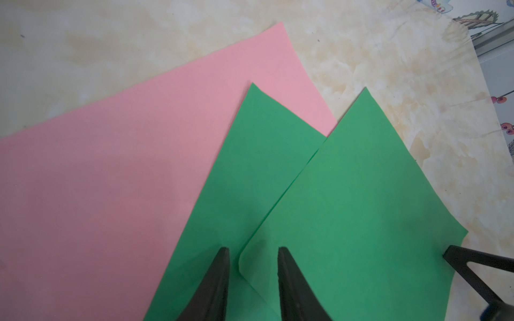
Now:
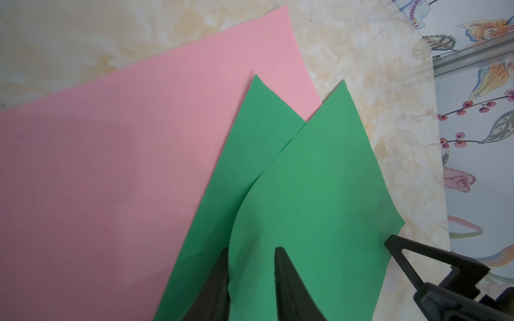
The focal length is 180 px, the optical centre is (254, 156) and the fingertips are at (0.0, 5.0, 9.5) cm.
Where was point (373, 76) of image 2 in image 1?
[396, 75]
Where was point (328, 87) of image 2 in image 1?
[346, 97]
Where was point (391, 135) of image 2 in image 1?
[429, 132]
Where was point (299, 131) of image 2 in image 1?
[320, 146]
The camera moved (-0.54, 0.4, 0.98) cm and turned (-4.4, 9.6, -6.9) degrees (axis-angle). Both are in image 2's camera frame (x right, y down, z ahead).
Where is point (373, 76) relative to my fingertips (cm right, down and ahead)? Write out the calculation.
Match in image 1: (396, 75)
Lens distortion: small
Without the rotation = (396, 75) rotated by (4.4, -9.6, 6.9) degrees = (364, 83)
Parallax in x = 364 - 373 = -9 px, too small to triangulate
Estimated depth ≈ 21.6 cm
Right of the camera ≈ 14.3 cm
Down from the camera ≈ -9.0 cm
From the fingertips = (right, down, depth) - fingertips = (14.3, -9.0, 21.6) - (0.0, 5.0, 9.5) = (14.3, -14.0, 12.1) cm
Between the fingers? no
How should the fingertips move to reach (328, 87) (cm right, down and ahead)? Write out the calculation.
Match in image 1: (346, 97)
Lens distortion: small
Without the rotation = (346, 97) rotated by (4.4, -9.6, 6.9) degrees = (319, 95)
Parallax in x = 319 - 328 = -9 px, too small to triangulate
Estimated depth ≈ 16.2 cm
Right of the camera ≈ 6.7 cm
Down from the camera ≈ -5.9 cm
From the fingertips = (right, down, depth) - fingertips = (6.7, -5.9, 16.2) - (0.0, 5.0, 9.5) = (6.7, -10.9, 6.7) cm
Between the fingers? no
